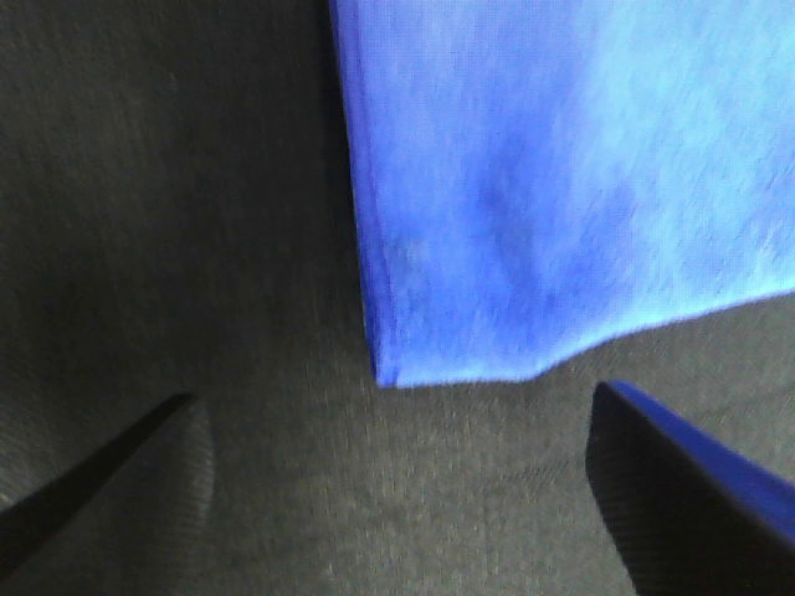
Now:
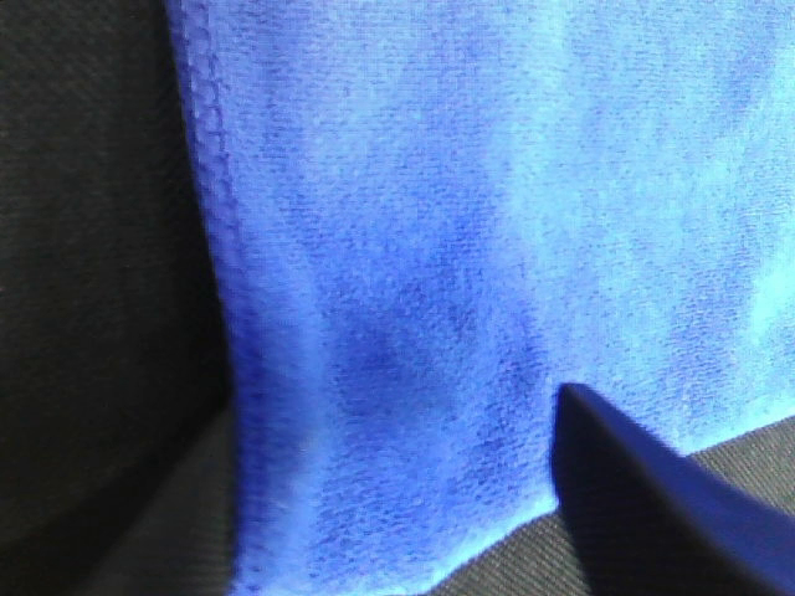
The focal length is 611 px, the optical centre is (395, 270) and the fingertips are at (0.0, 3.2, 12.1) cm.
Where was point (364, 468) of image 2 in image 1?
[481, 279]
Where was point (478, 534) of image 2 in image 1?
[574, 334]
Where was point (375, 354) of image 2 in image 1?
[487, 190]
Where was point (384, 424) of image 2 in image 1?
[495, 246]
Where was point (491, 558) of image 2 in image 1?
[586, 356]
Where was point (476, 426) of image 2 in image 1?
[571, 250]
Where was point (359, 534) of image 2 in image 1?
[479, 327]
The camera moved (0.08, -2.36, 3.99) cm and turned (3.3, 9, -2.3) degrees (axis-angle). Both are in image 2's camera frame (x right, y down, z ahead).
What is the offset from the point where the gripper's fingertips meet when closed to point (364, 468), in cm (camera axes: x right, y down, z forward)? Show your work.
Same point in image 1: (481, 279)
Lens distortion: small
With the camera's turn undone = (481, 279) rotated by (-3.3, -9, 2.3) degrees = (383, 316)
Shift in y = 316 - 468 = -152 px
Pixels from centre = 316 - 270 = 46 px
Depth = (focal length * move down - pixels from centre * move ahead) / shift = (611 * (-2.36) - 46 * 3.99) / (-152) = (-1441.96 - 183.54) / (-152) = -1625.5 / (-152) = 10.7 cm
Right of the camera = (x - centre x) * depth / focal length = (364 - 395) * 10.7 / 611 = -0.5 cm
Down from the camera = (y - centre y) * depth / focal length = (468 - 270) * 10.7 / 611 = 3.5 cm
Offset = (right, down, depth) - fingertips = (-0.5, 3.5, 10.7) - (0.0, 3.2, 12.1) = (-0.5, 0.3, -1.4) cm
Between the fingers? yes
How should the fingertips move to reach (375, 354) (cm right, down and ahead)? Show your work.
Same point in image 1: (487, 190)
Lens distortion: small
With the camera's turn undone = (487, 190) rotated by (-3.3, -9, 2.3) degrees = (392, 228)
Shift in y = 228 - 354 = -126 px
Pixels from centre = 228 - 270 = -42 px
Depth = (focal length * move down - pixels from centre * move ahead) / shift = (611 * (-2.36) - (-42) * 3.99) / (-126) = (-1441.96 - (-167.58)) / (-126) = -1274.38 / (-126) = 10.1 cm
Right of the camera = (x - centre x) * depth / focal length = (375 - 395) * 10.1 / 611 = -0.3 cm
Down from the camera = (y - centre y) * depth / focal length = (354 - 270) * 10.1 / 611 = 1.4 cm
Offset = (right, down, depth) - fingertips = (-0.3, 1.4, 10.1) - (0.0, 3.2, 12.1) = (-0.3, -1.8, -2.0) cm
Between the fingers? no
